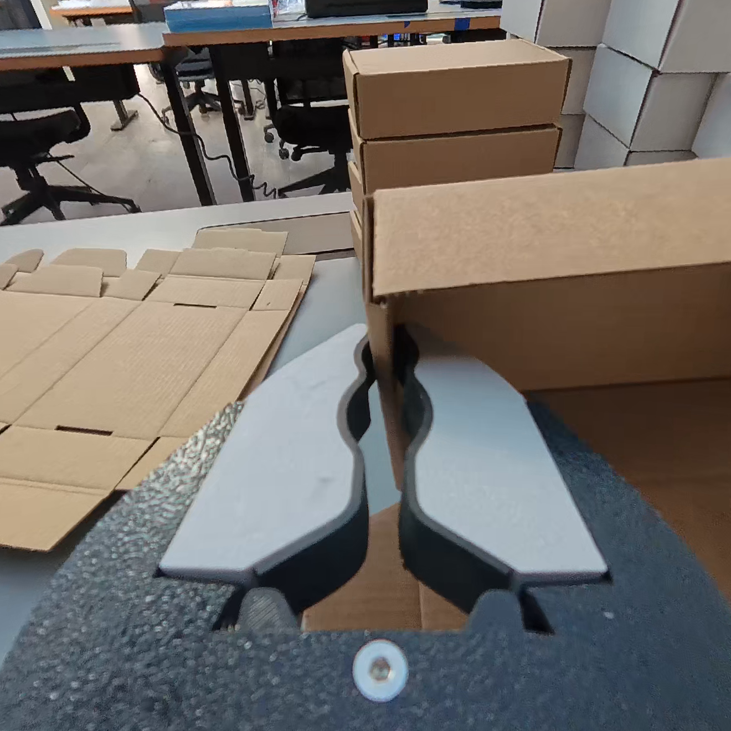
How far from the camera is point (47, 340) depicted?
0.370m

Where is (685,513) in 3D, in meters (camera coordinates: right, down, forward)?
(0.122, 0.056, 0.163)

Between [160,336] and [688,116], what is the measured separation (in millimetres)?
439

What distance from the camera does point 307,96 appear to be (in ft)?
6.754

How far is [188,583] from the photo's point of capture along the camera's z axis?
6.3 centimetres

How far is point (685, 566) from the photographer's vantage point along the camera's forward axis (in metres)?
0.061

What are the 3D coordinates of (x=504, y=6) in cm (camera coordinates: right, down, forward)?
(14.2, -36.4, 44.5)

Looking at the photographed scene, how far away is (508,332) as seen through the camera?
155 millimetres

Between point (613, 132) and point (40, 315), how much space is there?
51.1 centimetres

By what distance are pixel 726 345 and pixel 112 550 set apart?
0.200 meters

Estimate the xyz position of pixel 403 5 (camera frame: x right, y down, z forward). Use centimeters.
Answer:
(13.5, -120.8, 148.9)

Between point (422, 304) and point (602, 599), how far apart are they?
0.100m

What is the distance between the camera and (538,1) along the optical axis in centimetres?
37.3

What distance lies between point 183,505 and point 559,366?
0.486 ft

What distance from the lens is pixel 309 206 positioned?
22.16 inches

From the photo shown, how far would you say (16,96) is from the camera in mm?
1528

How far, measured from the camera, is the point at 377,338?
0.347ft
